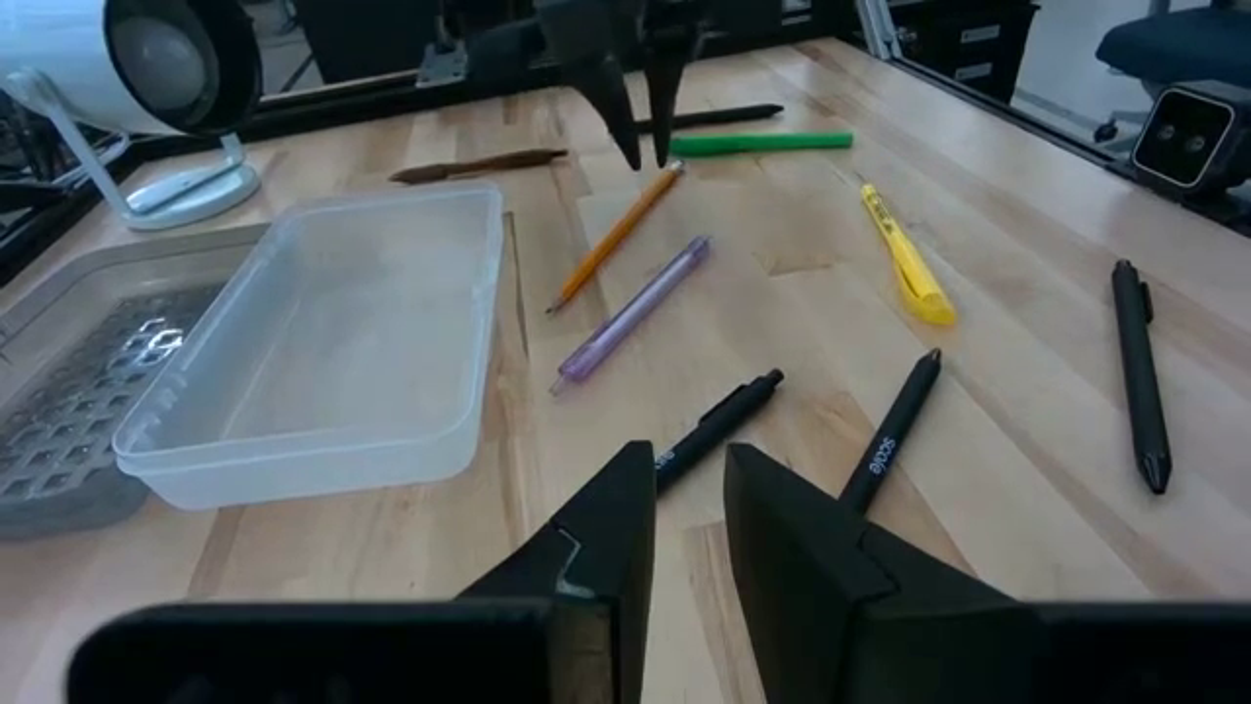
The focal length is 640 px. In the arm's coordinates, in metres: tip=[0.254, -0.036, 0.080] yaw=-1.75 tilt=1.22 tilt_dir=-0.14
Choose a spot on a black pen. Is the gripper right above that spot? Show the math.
Black pen: pixel (1130, 294)
Spot straight below the gripper: below the image
Error right in the image ≈ 0.211 m
Error up in the image ≈ 0.170 m
Image right, in the arm's axes = (cos(yaw), sin(yaw)) = (cos(-1.75), sin(-1.75)) = (-0.178, -0.984)
Image up, in the arm's axes = (-sin(yaw), cos(yaw)) = (0.984, -0.178)
Move = error right * image right + error up * image up = 0.211 * (-0.178, -0.984) + 0.170 * (0.984, -0.178) = (0.130, -0.238) m
Target = tip + move = (0.254, -0.036) + (0.130, -0.238) = (0.384, -0.274) m
Distance to move = sqrt(0.130^2 + (-0.238)^2) = 0.271 m
Lined up (within 0.02 m)? 0.271 >= 0.02, so no
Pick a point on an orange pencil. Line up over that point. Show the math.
Orange pencil: pixel (606, 247)
Spot straight below the gripper: below the image
Error right in the image ≈ -0.038 m
Error up in the image ≈ 0.270 m
Image right, in the arm's axes = (cos(yaw), sin(yaw)) = (cos(-1.75), sin(-1.75)) = (-0.178, -0.984)
Image up, in the arm's axes = (-sin(yaw), cos(yaw)) = (0.984, -0.178)
Move = error right * image right + error up * image up = -0.038 * (-0.178, -0.984) + 0.270 * (0.984, -0.178) = (0.272, -0.011) m
Target = tip + move = (0.254, -0.036) + (0.272, -0.011) = (0.526, -0.047) m
Distance to move = sqrt(0.272^2 + (-0.011)^2) = 0.272 m
Lined up before moving (within 0.02 m)? 0.272 >= 0.02, so no
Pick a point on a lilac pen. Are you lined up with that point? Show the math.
Lilac pen: pixel (606, 339)
Spot straight below the gripper: below the image
Error right in the image ≈ -0.035 m
Error up in the image ≈ 0.175 m
Image right, in the arm's axes = (cos(yaw), sin(yaw)) = (cos(-1.75), sin(-1.75)) = (-0.178, -0.984)
Image up, in the arm's axes = (-sin(yaw), cos(yaw)) = (0.984, -0.178)
Move = error right * image right + error up * image up = -0.035 * (-0.178, -0.984) + 0.175 * (0.984, -0.178) = (0.178, 0.003) m
Target = tip + move = (0.254, -0.036) + (0.178, 0.003) = (0.432, -0.033) m
Distance to move = sqrt(0.178^2 + 0.003^2) = 0.178 m
Lined up (within 0.02 m)? 0.178 >= 0.02, so no
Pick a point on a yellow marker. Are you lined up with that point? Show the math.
Yellow marker: pixel (927, 302)
Spot straight below the gripper: below the image
Error right in the image ≈ 0.123 m
Error up in the image ≈ 0.180 m
Image right, in the arm's axes = (cos(yaw), sin(yaw)) = (cos(-1.75), sin(-1.75)) = (-0.178, -0.984)
Image up, in the arm's axes = (-sin(yaw), cos(yaw)) = (0.984, -0.178)
Move = error right * image right + error up * image up = 0.123 * (-0.178, -0.984) + 0.180 * (0.984, -0.178) = (0.155, -0.153) m
Target = tip + move = (0.254, -0.036) + (0.155, -0.153) = (0.409, -0.189) m
Distance to move = sqrt(0.155^2 + (-0.153)^2) = 0.218 m
Lined up (within 0.02 m)? 0.218 >= 0.02, so no
